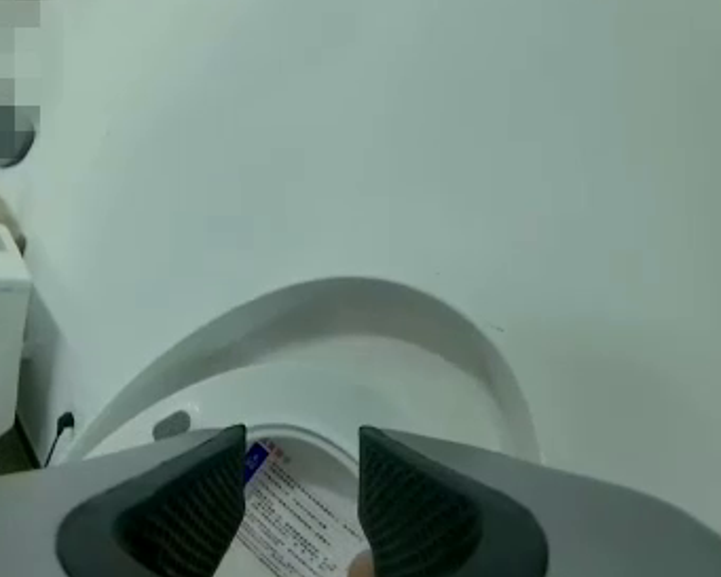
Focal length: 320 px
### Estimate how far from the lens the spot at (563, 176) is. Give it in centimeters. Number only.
25.1

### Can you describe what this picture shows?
A close view past two gripper fingers shows a large, pale, smooth surface with a curved hollow, a white rounded part inside it, and a sheet or label with printed text between the fingers.

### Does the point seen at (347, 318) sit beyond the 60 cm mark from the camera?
Nope.

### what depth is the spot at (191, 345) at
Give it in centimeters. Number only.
24.8

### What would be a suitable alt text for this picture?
Two dark-tipped gripper jaws in front of a smooth white object with a rounded recess and a printed label.

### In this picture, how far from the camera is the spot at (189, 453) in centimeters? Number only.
7.9

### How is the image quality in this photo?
Dim, soft and slightly blurry

